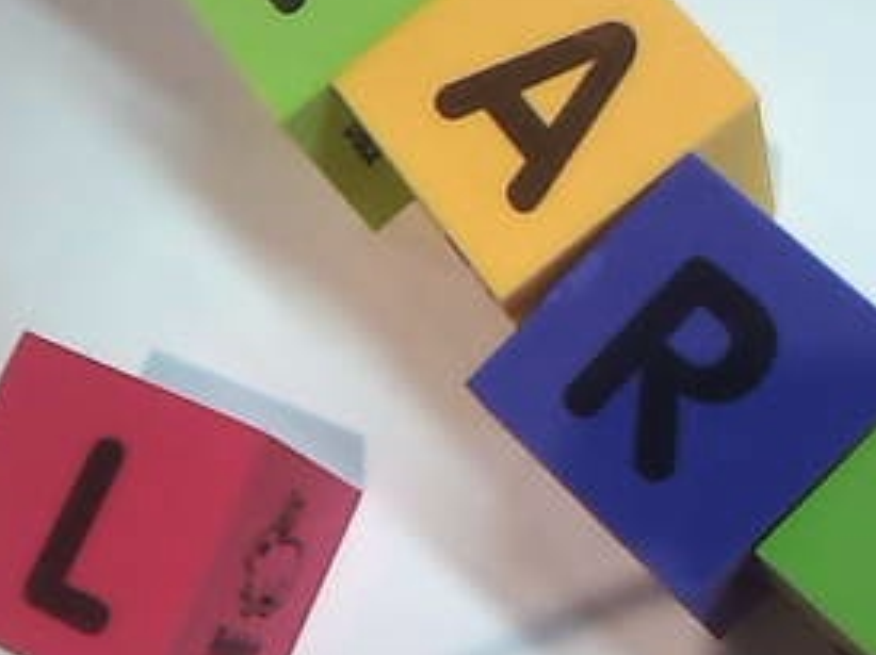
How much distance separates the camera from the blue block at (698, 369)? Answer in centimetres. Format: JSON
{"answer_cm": 21.5}

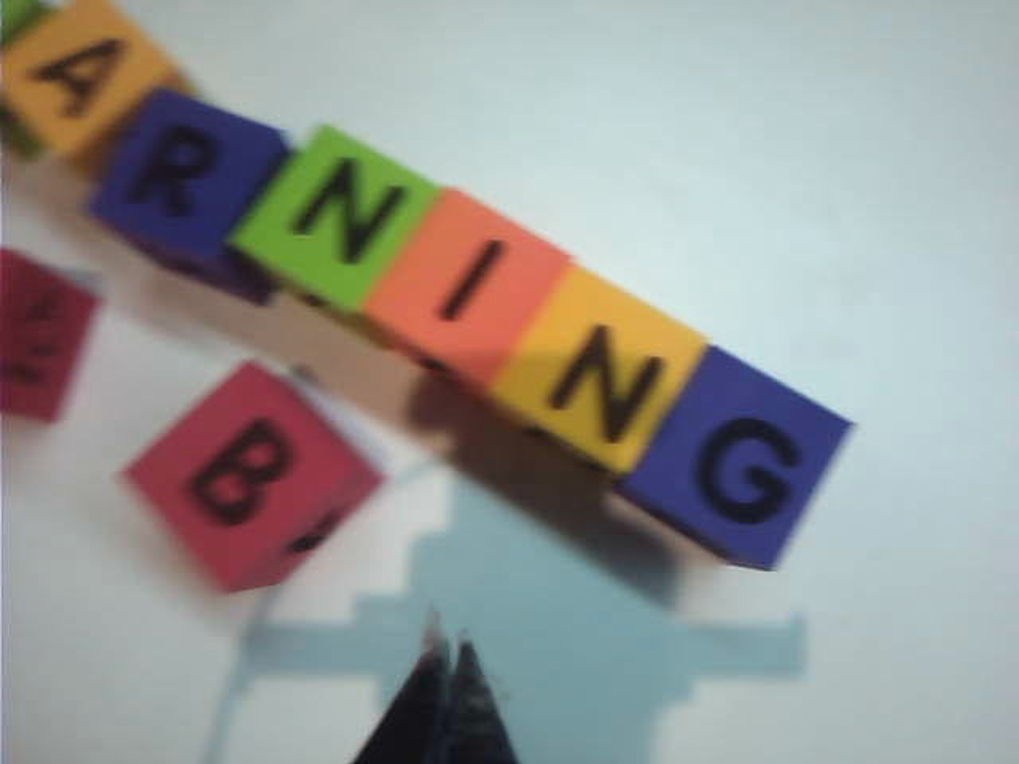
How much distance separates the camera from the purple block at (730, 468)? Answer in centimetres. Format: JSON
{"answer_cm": 21.8}

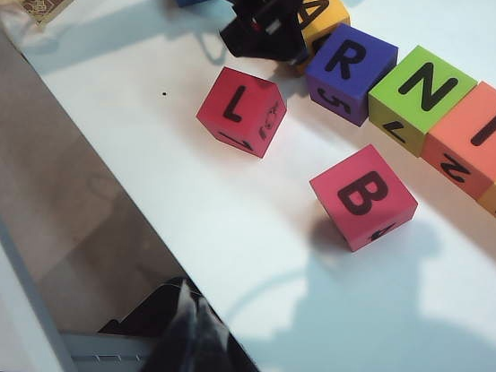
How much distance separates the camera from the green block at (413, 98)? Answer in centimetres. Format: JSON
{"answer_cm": 28.6}

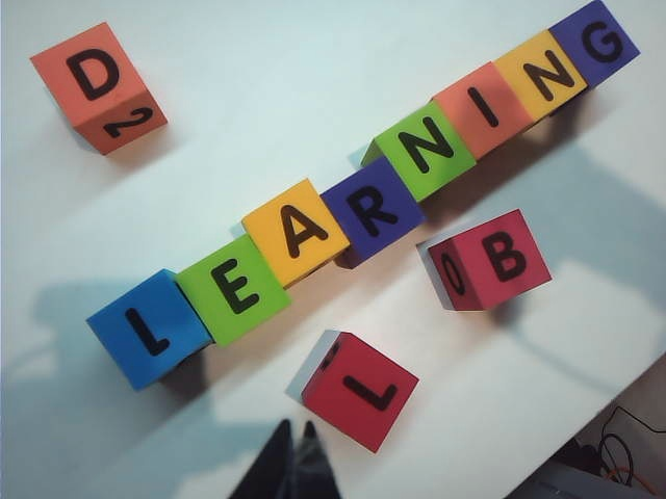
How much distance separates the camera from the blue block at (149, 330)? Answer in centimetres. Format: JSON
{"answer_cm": 27.0}

